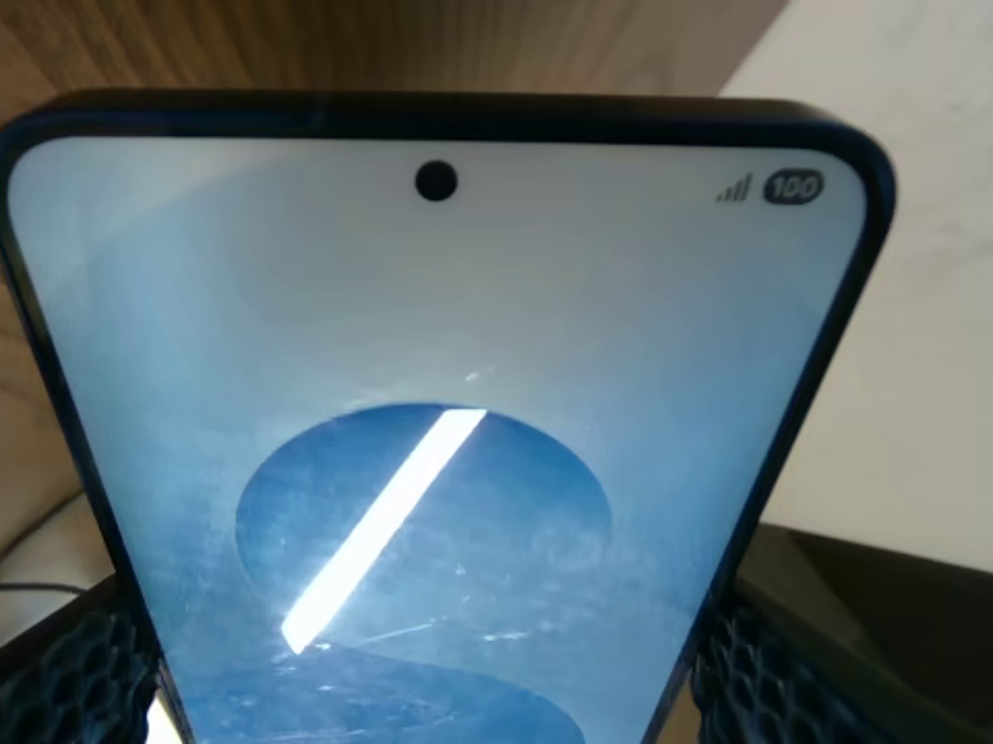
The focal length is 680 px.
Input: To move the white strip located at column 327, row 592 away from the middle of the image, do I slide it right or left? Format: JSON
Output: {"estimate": "left"}
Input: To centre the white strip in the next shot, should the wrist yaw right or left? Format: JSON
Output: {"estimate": "left"}
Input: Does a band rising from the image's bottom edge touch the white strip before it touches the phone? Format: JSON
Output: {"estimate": "yes"}
